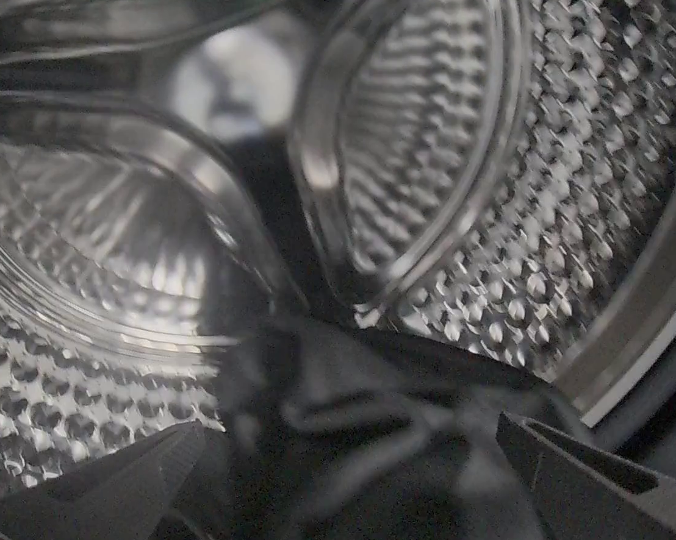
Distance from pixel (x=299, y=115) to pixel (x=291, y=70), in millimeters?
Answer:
29 mm
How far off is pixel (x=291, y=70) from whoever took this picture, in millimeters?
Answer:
172 mm
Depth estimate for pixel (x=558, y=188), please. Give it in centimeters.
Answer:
23.6 cm
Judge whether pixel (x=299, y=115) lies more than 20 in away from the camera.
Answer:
no
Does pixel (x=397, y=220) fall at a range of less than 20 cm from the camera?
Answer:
no
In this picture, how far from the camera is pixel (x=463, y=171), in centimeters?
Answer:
31.0 cm
